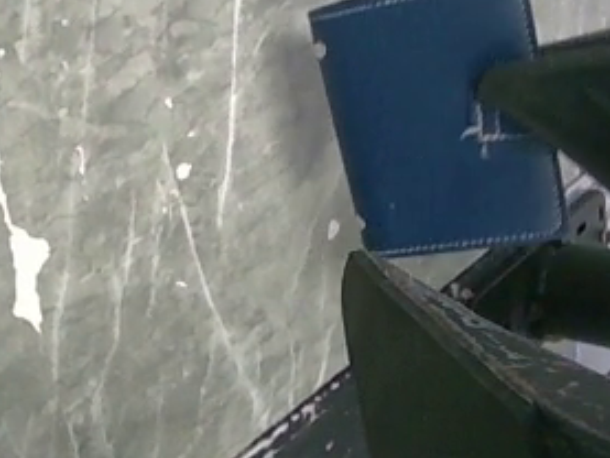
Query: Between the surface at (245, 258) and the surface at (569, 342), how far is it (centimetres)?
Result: 29.5 centimetres
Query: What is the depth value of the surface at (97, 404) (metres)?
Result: 0.327 metres
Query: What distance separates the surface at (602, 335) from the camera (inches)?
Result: 22.2 inches
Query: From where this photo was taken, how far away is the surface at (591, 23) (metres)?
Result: 0.651 metres
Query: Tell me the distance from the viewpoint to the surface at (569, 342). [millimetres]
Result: 601 millimetres
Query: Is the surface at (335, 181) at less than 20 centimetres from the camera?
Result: no
